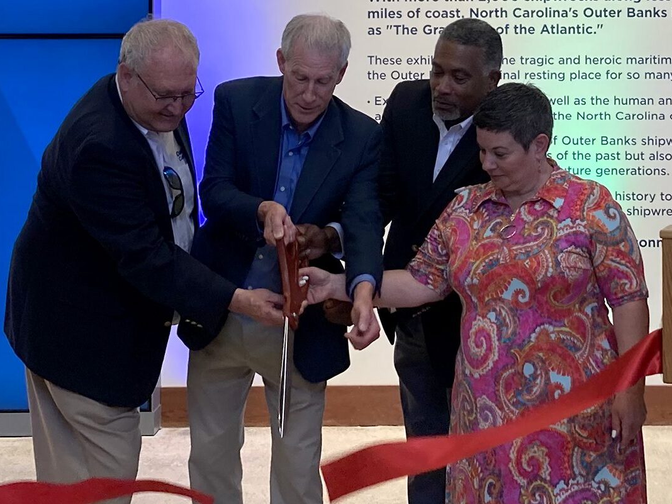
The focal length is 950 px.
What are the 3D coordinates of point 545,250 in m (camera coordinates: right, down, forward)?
(0.48, 0.00, 2.20)

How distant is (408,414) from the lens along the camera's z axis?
2974 millimetres

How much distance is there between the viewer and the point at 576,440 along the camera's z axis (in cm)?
222

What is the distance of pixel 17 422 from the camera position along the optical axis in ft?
15.2

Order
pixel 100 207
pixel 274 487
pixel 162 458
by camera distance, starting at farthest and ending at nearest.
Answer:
pixel 162 458 > pixel 274 487 > pixel 100 207

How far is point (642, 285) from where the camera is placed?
7.22ft

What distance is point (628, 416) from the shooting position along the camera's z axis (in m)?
2.19

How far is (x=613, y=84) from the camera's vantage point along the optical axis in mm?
4432

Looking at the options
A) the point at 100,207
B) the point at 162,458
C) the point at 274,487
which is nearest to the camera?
the point at 100,207

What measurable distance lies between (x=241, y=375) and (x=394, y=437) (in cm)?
201

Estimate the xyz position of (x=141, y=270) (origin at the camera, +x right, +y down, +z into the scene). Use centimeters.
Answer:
(-48, 4, 234)

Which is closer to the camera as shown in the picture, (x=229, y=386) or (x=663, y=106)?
(x=229, y=386)

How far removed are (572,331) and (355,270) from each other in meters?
0.57

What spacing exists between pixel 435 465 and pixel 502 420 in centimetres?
20

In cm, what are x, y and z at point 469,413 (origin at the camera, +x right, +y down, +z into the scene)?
(33, 40, 234)

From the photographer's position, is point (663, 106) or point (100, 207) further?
point (663, 106)

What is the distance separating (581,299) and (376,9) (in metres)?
2.55

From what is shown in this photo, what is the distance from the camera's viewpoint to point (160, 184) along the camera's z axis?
2399mm

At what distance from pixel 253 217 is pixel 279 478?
0.80m

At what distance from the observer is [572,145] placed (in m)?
4.43

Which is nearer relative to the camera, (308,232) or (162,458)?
(308,232)

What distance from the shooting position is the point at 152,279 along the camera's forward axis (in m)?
2.36

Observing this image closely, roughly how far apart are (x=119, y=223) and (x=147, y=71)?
37 centimetres
